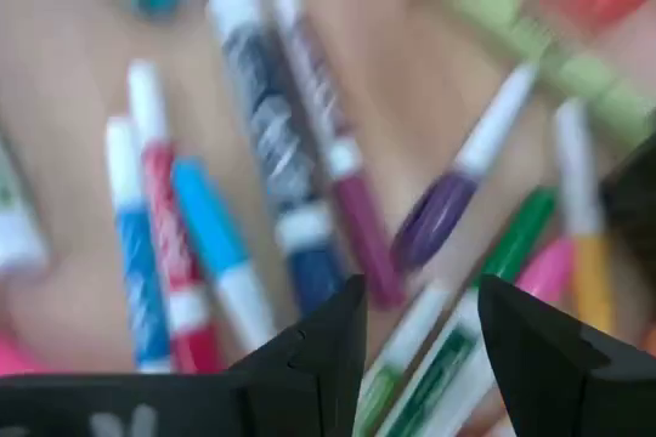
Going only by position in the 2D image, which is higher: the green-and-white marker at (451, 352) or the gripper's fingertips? the gripper's fingertips
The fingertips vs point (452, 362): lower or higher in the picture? higher
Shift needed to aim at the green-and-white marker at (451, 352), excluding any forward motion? right 11mm; down 29mm
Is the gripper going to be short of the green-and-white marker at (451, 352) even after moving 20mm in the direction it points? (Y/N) N
